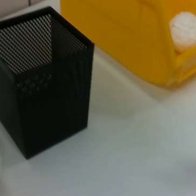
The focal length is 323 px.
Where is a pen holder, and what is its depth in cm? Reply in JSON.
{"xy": [38, 95], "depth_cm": 25.5}
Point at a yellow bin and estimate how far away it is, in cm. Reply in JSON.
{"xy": [134, 5], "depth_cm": 33.1}
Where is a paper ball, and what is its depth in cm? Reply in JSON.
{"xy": [188, 28], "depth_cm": 39.4}
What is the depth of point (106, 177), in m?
0.29
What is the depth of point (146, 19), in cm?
32.7
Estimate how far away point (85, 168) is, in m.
0.30
